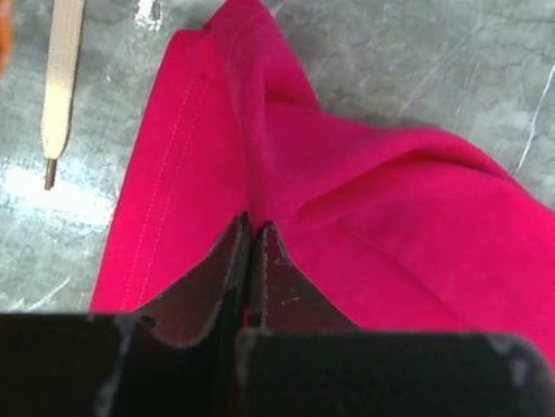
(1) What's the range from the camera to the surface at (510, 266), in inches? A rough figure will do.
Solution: 9 inches
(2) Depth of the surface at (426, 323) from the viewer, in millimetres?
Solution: 245 millimetres
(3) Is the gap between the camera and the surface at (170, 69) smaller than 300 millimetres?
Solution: Yes
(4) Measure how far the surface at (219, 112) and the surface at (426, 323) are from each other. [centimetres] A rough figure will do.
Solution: 14 centimetres
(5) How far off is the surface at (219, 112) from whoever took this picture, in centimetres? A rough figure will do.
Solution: 20 centimetres
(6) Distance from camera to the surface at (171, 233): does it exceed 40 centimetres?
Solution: No
